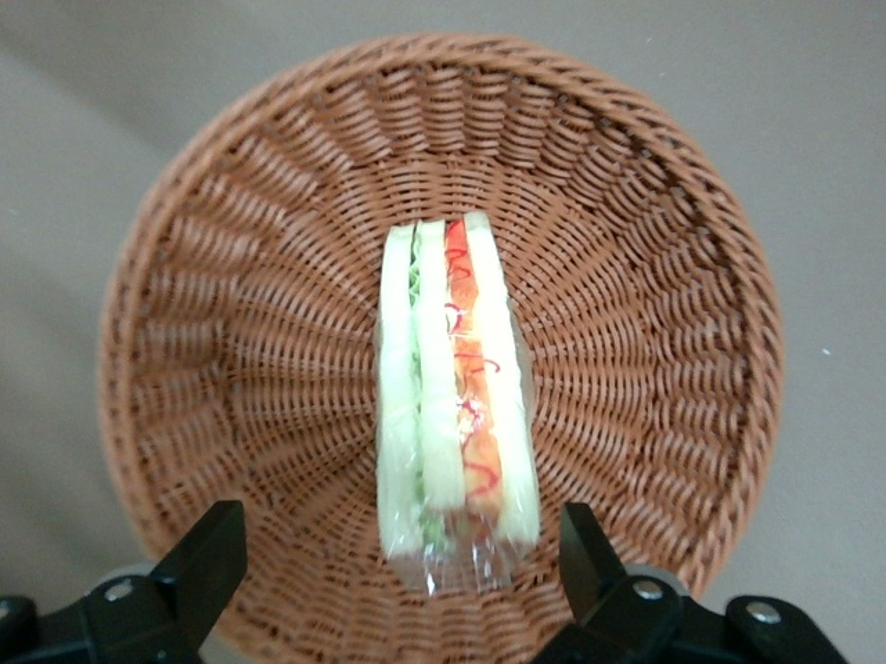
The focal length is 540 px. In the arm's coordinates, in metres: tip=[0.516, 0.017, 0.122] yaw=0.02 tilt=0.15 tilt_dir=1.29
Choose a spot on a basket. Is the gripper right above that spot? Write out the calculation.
Basket: pixel (251, 347)
Where the gripper would land: (406, 509)
Offset right in the picture ≈ -0.080 m
Offset up in the picture ≈ 0.047 m
Picture right, in the arm's axes = (cos(yaw), sin(yaw)) = (cos(0.02), sin(0.02)) = (1.000, 0.020)
Picture up, in the arm's axes = (-sin(yaw), cos(yaw)) = (-0.020, 1.000)
Move = offset right × picture right + offset up × picture up = -0.080 × (1.000, 0.020) + 0.047 × (-0.020, 1.000) = (-0.081, 0.045) m
Target = tip + move = (0.516, 0.017) + (-0.081, 0.045) = (0.435, 0.062) m
Distance to move = √((-0.081)² + 0.045²) = 0.093 m
Lined up (within 0.02 m)? 0.093 ≥ 0.02, so no
